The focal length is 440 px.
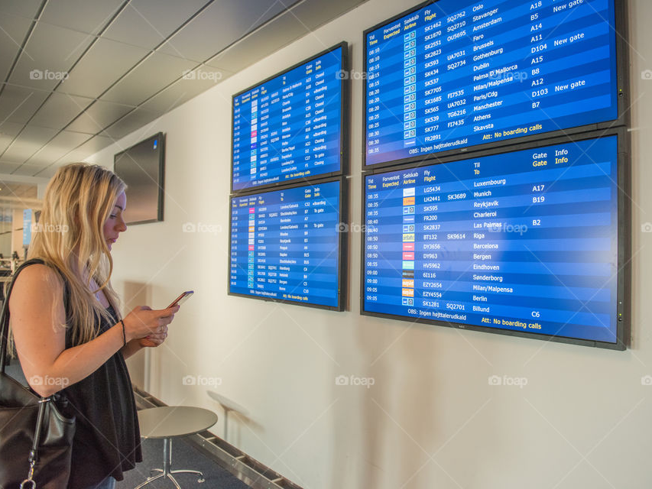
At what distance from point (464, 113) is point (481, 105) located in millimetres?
73

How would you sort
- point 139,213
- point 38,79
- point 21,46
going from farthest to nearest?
1. point 139,213
2. point 38,79
3. point 21,46

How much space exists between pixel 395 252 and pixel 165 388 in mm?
2948

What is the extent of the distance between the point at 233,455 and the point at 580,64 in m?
2.87

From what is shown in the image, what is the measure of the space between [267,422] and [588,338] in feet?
6.45

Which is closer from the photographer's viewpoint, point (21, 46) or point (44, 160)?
point (21, 46)

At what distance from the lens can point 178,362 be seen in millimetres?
3758

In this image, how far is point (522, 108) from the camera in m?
1.53

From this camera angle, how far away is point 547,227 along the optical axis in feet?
4.77

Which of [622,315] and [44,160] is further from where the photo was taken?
[44,160]

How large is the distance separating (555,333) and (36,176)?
312 inches

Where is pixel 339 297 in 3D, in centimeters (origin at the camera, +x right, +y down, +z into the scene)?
(7, 26, 219)

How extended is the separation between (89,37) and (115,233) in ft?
5.94

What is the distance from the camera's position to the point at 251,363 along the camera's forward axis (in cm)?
287

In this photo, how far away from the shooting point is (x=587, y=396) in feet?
4.55

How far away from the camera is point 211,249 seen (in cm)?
328

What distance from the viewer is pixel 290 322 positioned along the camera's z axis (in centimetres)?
257

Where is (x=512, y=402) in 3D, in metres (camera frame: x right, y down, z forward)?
(0.67, 0.57, 1.56)

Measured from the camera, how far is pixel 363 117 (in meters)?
2.10

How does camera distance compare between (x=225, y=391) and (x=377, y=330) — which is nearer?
(x=377, y=330)

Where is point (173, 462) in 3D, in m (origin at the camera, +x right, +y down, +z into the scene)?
(-1.03, 1.48, 3.03)

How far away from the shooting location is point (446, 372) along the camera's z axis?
5.86 ft

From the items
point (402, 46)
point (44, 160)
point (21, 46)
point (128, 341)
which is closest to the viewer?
point (128, 341)
